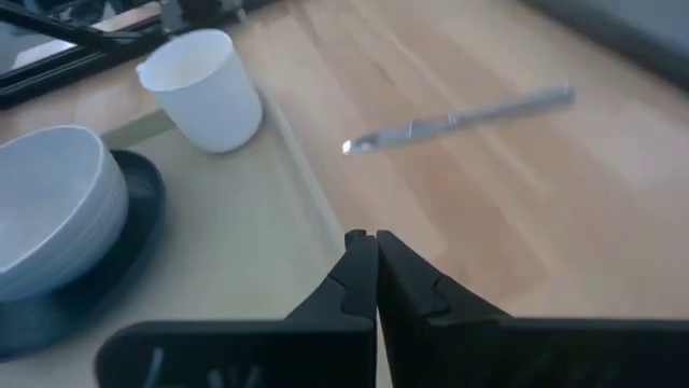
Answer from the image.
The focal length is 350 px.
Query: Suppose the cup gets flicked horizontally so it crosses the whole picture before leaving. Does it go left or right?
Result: right
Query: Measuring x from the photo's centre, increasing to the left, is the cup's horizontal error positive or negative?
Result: positive
